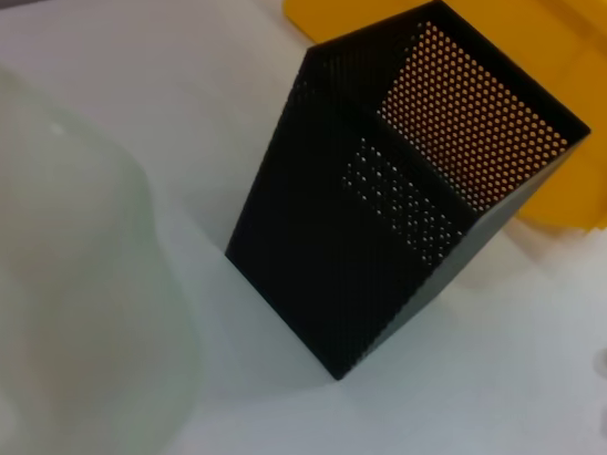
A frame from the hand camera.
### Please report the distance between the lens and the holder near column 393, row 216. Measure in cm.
20.2 cm or so.

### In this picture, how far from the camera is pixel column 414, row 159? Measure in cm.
Roughly 18.8 cm.

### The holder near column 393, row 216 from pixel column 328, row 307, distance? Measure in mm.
The distance is about 55 mm.

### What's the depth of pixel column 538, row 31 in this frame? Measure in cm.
Around 28.3 cm.

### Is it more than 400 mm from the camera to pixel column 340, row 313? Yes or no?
no

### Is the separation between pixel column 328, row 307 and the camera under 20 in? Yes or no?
yes

